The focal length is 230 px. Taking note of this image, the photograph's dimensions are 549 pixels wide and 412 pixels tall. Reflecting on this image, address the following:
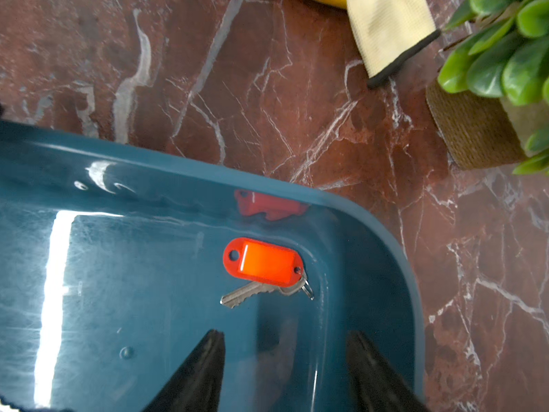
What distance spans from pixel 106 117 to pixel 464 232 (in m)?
0.268

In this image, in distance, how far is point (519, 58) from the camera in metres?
0.100

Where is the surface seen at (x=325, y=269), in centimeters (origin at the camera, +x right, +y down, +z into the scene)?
(3.2, 3.7, 14.3)

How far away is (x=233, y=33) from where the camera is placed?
0.522ft

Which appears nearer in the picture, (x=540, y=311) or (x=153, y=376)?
(x=153, y=376)

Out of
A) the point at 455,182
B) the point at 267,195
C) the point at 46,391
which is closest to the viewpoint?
the point at 267,195

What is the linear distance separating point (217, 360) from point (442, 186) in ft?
0.661

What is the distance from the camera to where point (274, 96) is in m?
0.161

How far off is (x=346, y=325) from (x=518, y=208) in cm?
21.1

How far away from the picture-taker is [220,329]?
133mm

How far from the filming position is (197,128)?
146mm

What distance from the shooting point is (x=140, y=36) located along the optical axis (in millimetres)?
145

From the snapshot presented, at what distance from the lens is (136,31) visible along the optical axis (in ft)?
0.475

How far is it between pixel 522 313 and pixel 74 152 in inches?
12.53

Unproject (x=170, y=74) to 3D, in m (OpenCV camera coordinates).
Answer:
(-0.064, -0.076, 0.147)

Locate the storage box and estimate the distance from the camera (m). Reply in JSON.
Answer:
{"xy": [123, 285], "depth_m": 0.125}

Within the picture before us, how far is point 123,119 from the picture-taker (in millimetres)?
137

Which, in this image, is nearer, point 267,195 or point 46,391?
point 267,195
